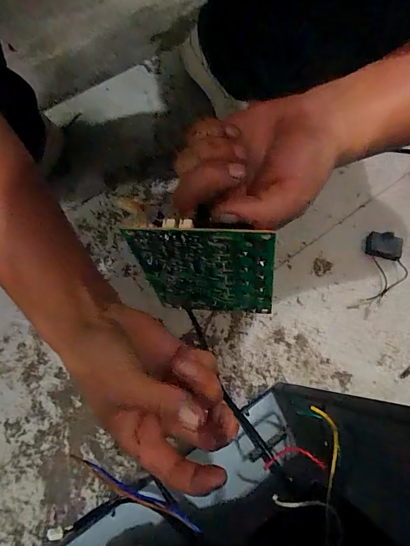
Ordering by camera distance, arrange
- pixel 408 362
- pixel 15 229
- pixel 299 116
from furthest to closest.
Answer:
pixel 408 362
pixel 15 229
pixel 299 116

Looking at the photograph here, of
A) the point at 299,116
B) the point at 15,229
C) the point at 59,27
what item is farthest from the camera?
the point at 59,27

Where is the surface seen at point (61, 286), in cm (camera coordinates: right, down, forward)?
(-9.7, 0.9, 24.4)

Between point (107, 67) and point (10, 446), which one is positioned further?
point (107, 67)

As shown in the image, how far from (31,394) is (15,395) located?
0.022m

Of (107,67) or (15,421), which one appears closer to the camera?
(15,421)

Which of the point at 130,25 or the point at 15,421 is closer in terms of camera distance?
the point at 15,421

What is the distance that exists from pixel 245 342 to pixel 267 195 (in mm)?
344

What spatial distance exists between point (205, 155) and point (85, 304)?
0.127 metres

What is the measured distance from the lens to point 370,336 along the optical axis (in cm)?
52.3

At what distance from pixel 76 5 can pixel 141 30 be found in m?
0.161

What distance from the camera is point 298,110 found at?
0.737ft

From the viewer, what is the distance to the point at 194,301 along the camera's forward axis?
0.814 feet

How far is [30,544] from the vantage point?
42.7 cm

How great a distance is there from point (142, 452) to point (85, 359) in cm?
6.8

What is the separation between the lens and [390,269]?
1.816 ft

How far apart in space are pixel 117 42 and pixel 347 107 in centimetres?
75.5

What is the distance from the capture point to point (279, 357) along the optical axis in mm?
508

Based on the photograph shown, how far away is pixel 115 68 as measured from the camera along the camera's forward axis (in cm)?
77.9

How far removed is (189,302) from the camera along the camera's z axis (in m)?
0.250

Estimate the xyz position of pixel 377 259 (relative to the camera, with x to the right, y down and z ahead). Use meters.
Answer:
(0.267, -0.021, 0.564)

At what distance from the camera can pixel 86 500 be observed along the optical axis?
1.469 feet

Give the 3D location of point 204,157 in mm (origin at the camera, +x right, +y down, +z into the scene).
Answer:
(0, -64, 201)
